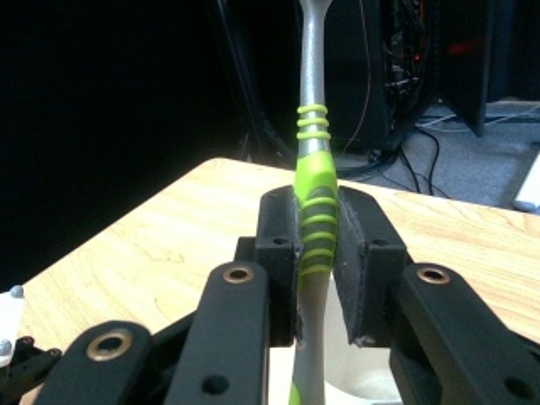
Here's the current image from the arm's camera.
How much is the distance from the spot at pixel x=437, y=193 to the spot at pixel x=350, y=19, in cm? 74.0
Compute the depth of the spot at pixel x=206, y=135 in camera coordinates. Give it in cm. 145.8
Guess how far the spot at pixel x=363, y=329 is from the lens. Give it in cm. 7.9
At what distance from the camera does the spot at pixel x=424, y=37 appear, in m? 1.756
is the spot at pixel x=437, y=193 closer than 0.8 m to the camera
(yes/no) No.
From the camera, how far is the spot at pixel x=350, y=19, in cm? 135.4
